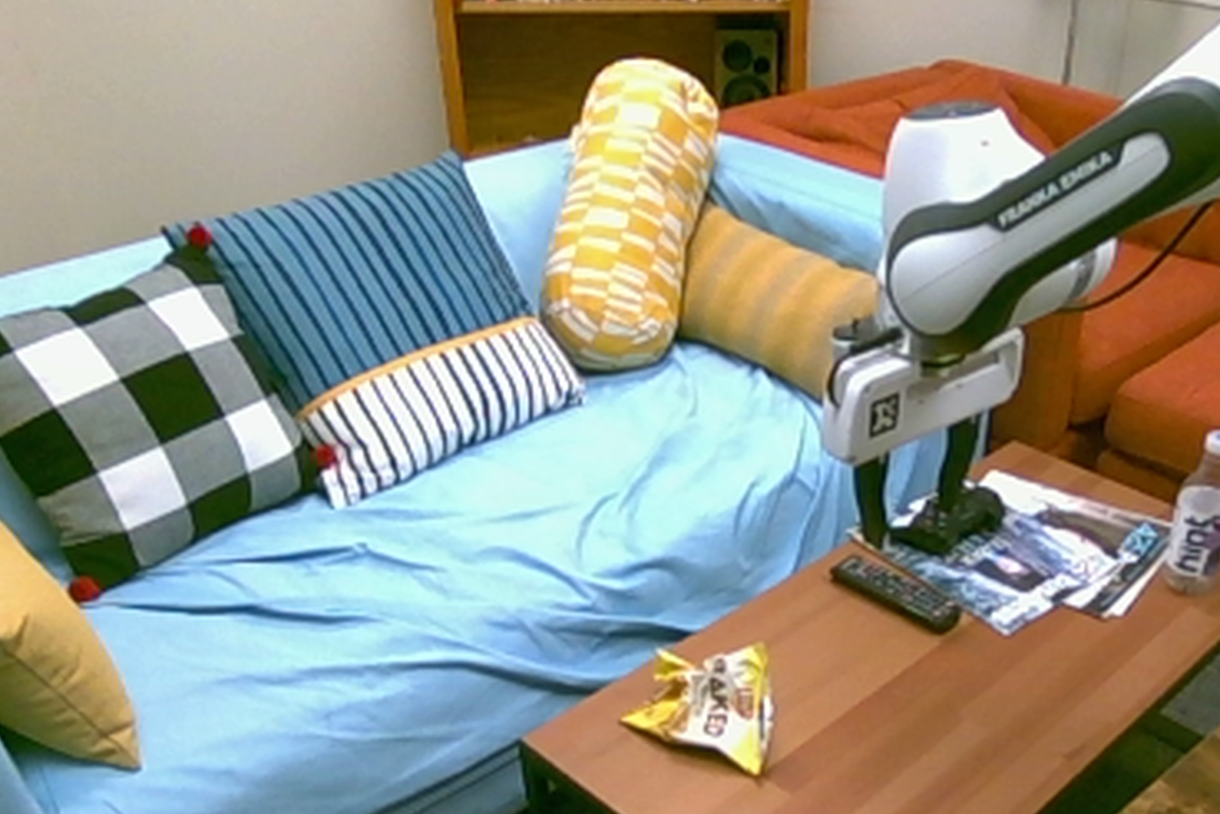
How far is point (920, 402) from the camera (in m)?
1.04
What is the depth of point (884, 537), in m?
1.10
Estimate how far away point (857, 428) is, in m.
1.00
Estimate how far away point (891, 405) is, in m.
1.02
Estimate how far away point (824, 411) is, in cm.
101.1
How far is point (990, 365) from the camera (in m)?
1.08
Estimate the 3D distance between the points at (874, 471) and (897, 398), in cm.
6.3
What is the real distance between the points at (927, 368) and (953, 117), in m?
0.19
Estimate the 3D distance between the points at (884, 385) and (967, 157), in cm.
17.6
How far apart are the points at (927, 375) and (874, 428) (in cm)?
6.4
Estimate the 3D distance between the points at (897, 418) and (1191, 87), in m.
0.36
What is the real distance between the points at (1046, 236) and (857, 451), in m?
0.26
